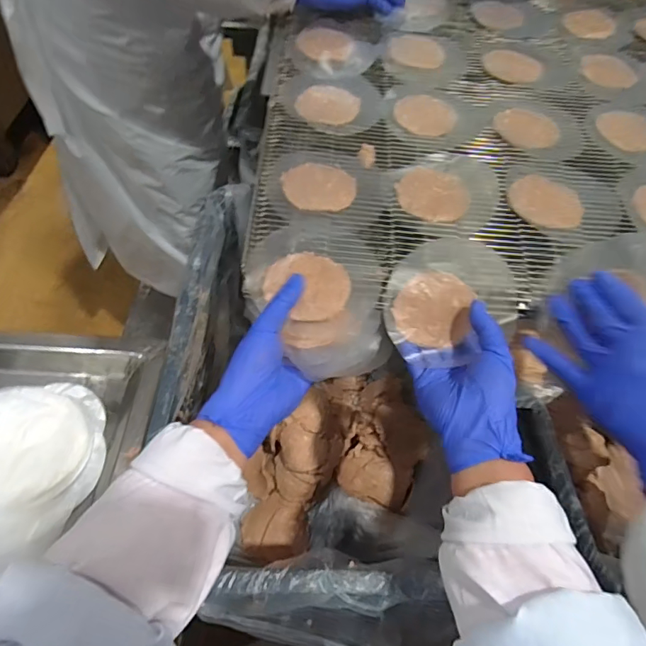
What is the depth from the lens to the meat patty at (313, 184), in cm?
48.0
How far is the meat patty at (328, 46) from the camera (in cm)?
61.2
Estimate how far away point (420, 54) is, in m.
0.61
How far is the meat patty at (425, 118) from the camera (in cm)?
54.8
